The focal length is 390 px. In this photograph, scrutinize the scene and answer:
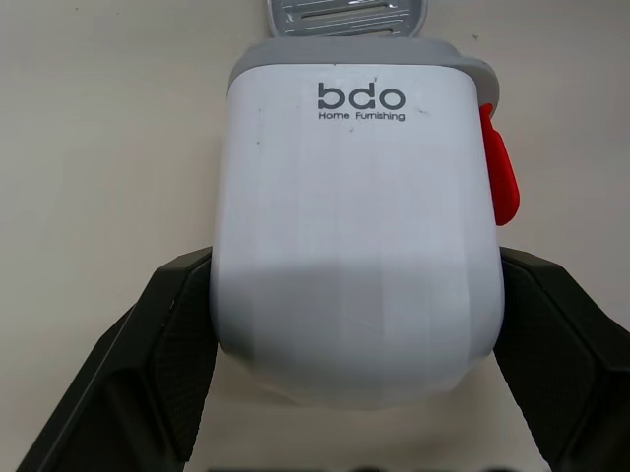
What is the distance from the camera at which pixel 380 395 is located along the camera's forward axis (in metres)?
0.073

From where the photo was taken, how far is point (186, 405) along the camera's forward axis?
2.78 inches

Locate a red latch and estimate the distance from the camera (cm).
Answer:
(499, 176), 9.9 cm

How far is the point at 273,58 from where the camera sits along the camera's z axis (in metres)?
0.093

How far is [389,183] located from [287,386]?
0.150 feet

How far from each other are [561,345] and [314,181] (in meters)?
0.054

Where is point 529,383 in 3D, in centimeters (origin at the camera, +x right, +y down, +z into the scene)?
(4.1, 2.9, 7.4)

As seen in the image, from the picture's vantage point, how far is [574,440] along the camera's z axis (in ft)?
0.209

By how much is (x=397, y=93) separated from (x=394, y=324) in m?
0.052

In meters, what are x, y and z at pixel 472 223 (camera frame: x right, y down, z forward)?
(0.031, -0.002, 0.078)

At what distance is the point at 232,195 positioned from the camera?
8.2 centimetres

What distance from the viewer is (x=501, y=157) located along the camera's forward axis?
0.100 m

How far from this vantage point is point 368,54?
0.302ft

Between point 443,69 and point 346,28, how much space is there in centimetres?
5.9

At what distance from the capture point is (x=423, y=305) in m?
0.071
